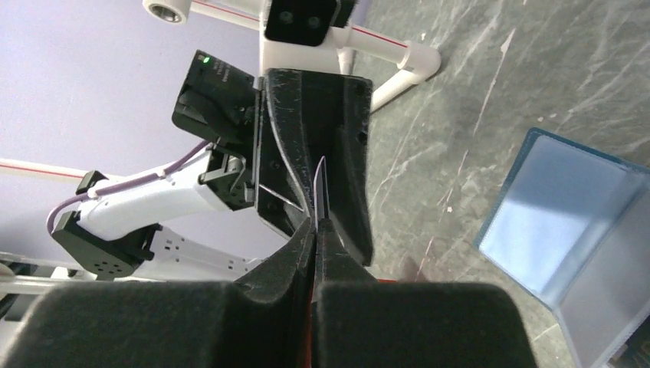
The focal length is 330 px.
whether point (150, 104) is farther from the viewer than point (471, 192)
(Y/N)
Y
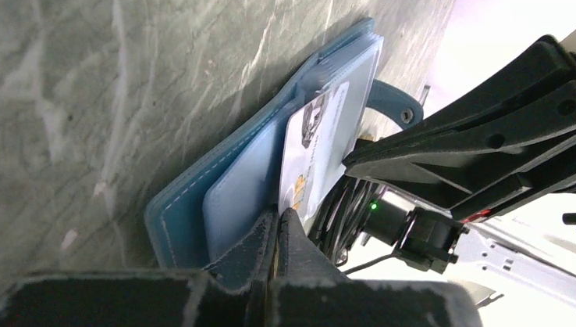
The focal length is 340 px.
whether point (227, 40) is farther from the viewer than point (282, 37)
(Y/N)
N
